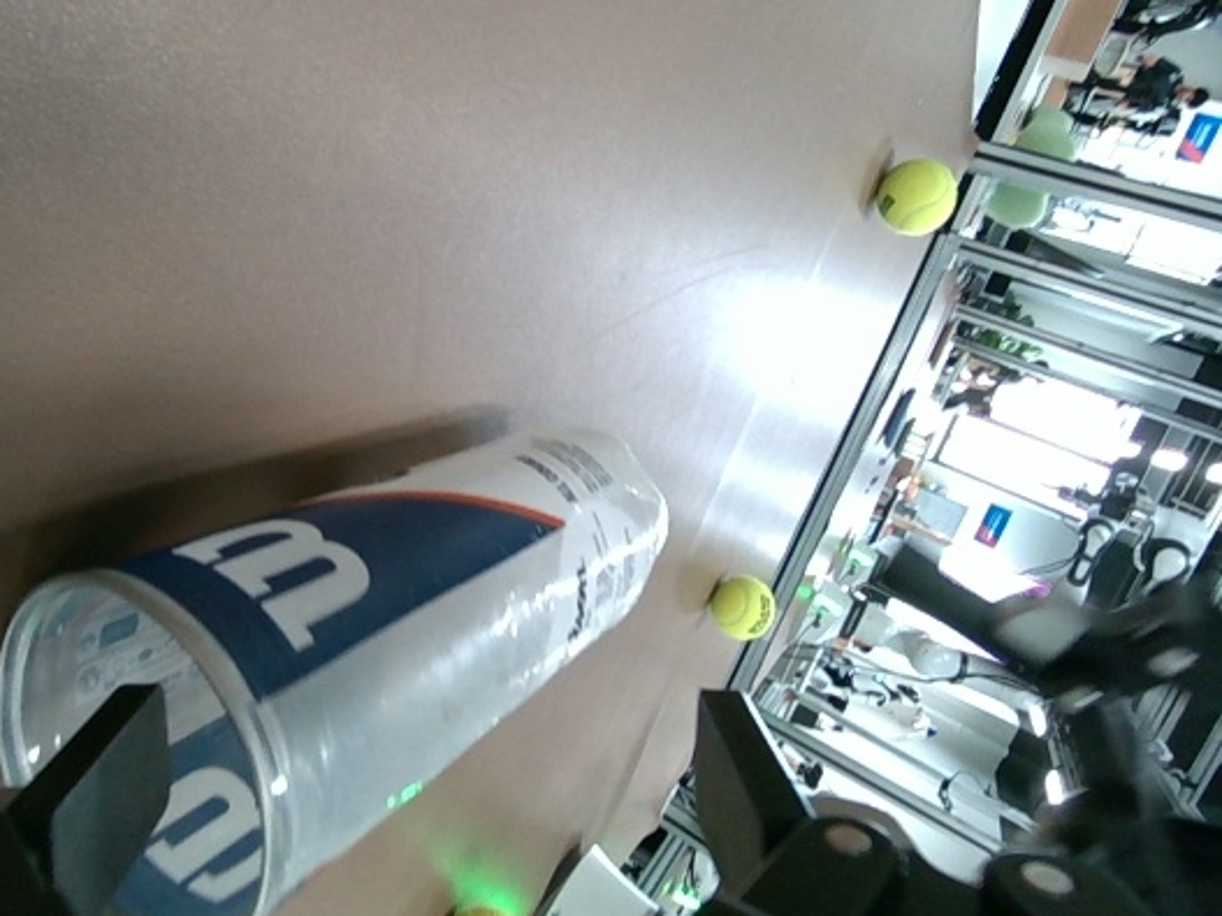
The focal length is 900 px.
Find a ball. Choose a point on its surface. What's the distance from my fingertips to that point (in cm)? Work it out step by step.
Where the fingertips would meet: pixel (430, 739), depth ≈ 16.4 cm
Ball: pixel (921, 191), depth ≈ 76.5 cm
Forward = object depth - fingertip depth = 76.5 - 16.4 = 60.1 cm
Right of the fingertips ≈ 38.2 cm
Down from the fingertips ≈ -24.1 cm
Total distance = sqrt(forward^2 + right^2 + down^2) = sqrt(60.1^2 + 38.2^2 + (-24.1)^2) = 75.2 cm
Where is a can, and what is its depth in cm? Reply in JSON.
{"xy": [337, 643], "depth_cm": 17.5}
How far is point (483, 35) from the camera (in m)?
0.236
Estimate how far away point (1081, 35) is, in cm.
163.3
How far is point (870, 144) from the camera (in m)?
0.747
